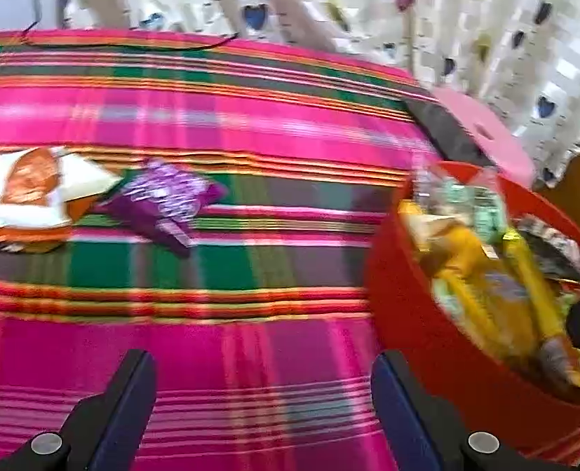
Question: Compute the depth of the purple packet at (164, 198) in camera coordinates. Use a full sentence.
Answer: The distance between the lens and the purple packet at (164, 198) is 0.241 m.

Question: If I'm looking through this camera, how far away is the orange-and-white packet at (25, 198)? Use a full sentence.
Answer: The z-distance from the camera to the orange-and-white packet at (25, 198) is 0.187 m.

Question: Which object lies further away from the lens, point (426, 198) or point (88, 6)? Use a full sentence.
Answer: For point (426, 198) versus point (88, 6), the deeper object is point (88, 6).

Question: What's the range from the camera to point (18, 45)? Use a full sentence.
Answer: The distance from the camera to point (18, 45) comes out to 0.435 m.

Question: Determine whether point (71, 299) is located at a distance greater than 0.1 m from the camera.
Answer: Yes.

Question: For my depth test, please say which of point (478, 322) and point (291, 0) is the farther object. Use a full sentence.
Answer: Between point (478, 322) and point (291, 0), the greater distance from the camera belongs to point (291, 0).

Question: Point (470, 151) is less than 0.2 m from camera, true?
Answer: No.

